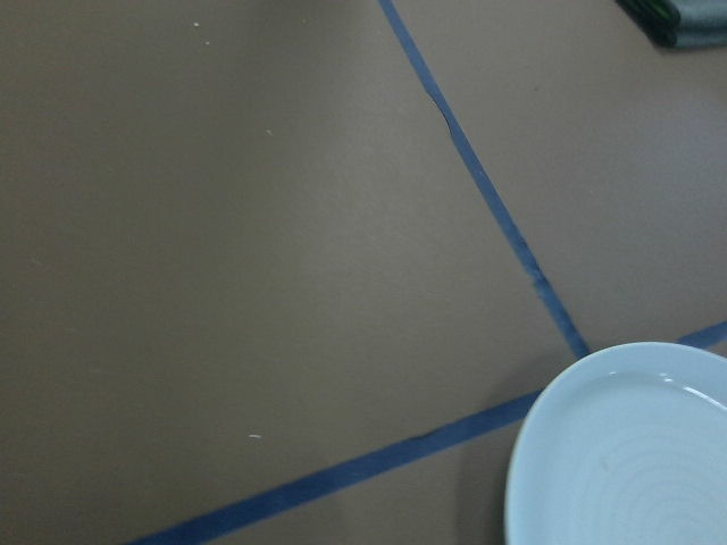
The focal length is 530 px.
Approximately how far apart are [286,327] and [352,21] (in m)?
0.225

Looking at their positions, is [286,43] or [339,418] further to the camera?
[286,43]

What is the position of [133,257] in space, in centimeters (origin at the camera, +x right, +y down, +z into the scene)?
(-11.1, -0.9, 25.4)

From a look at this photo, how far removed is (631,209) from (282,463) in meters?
0.249

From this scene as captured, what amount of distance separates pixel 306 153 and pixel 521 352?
159 mm

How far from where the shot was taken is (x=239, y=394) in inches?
9.13

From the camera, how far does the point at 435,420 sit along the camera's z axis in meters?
0.242

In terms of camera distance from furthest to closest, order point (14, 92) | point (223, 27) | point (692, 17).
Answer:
point (692, 17) → point (223, 27) → point (14, 92)

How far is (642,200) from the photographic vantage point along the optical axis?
324 millimetres

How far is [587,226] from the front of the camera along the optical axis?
1.008 ft

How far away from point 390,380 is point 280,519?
0.248ft

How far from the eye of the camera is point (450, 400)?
0.248 m

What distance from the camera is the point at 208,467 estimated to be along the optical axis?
0.711 feet

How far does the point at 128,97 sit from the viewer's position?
11.65 inches

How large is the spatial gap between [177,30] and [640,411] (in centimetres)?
33.7

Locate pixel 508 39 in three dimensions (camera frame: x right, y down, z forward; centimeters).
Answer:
(10.2, -16.8, 37.5)

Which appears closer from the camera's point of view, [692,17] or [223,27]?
[223,27]

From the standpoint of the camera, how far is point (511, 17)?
0.388 m

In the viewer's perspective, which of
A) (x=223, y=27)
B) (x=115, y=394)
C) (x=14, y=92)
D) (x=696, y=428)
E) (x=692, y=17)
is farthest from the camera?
(x=692, y=17)

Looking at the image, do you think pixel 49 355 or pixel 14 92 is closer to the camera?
pixel 49 355

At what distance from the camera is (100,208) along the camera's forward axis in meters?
0.262

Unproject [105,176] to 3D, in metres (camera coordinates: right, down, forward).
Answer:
(-0.133, -0.051, 0.271)

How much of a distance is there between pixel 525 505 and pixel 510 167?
0.191m
